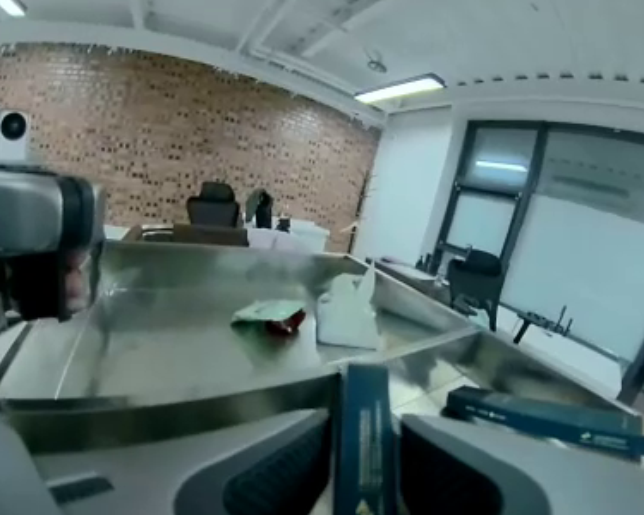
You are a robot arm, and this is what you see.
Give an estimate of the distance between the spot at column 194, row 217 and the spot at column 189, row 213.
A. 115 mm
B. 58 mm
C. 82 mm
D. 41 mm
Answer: B. 58 mm
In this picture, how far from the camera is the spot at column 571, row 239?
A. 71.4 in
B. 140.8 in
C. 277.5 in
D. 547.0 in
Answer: A. 71.4 in
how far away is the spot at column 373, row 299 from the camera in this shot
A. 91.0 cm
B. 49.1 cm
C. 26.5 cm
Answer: B. 49.1 cm
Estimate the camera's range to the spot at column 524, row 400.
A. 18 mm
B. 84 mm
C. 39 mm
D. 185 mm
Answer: D. 185 mm
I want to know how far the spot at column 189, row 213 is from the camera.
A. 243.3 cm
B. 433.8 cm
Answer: A. 243.3 cm
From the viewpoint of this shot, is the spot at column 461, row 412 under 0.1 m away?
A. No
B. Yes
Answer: A. No
